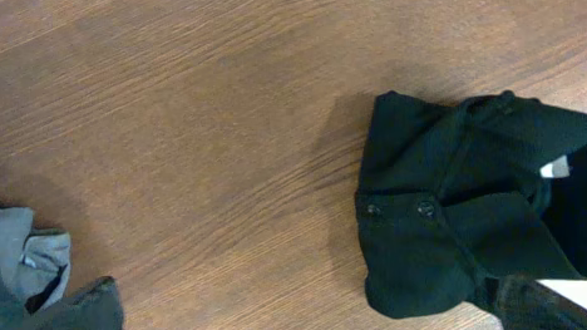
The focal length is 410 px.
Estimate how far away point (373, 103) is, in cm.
40.5
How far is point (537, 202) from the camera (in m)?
0.343
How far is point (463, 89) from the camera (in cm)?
40.9
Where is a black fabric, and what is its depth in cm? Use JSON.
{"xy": [468, 222], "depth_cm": 32.0}
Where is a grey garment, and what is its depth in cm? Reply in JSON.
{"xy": [25, 254], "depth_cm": 34.9}
